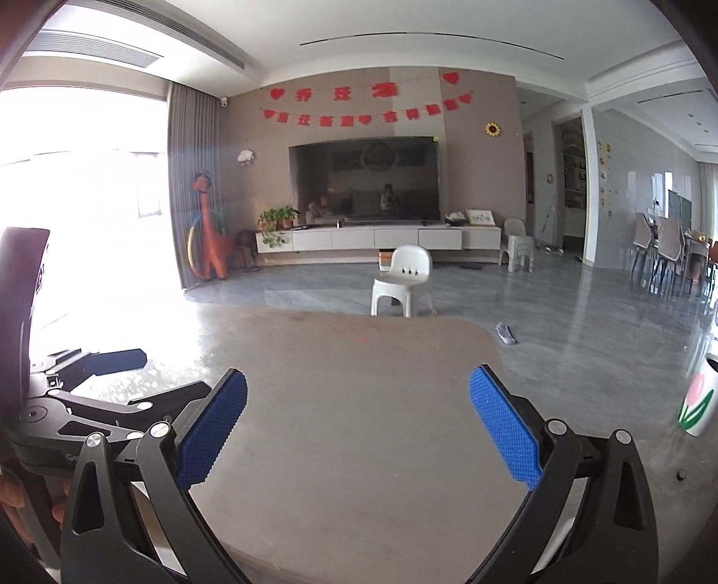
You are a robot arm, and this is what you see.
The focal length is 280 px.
Find the depth of the spot at pixel (354,393). [centimeters] Roughly is fine. Write numbers in words.
Answer:
forty-seven centimetres
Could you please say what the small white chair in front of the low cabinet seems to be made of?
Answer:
It seems to be made of plastic.
How far is the large dark television at pixel (365,182) from where the picture was taken? [centimeters] Roughly is fine. Write numbers in words.
Answer:
two hundred sixty-four centimetres
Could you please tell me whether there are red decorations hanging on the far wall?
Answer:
Yes, there are.
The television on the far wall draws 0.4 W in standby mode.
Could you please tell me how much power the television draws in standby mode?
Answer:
0.4 W
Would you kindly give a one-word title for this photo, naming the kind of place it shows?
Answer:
Home
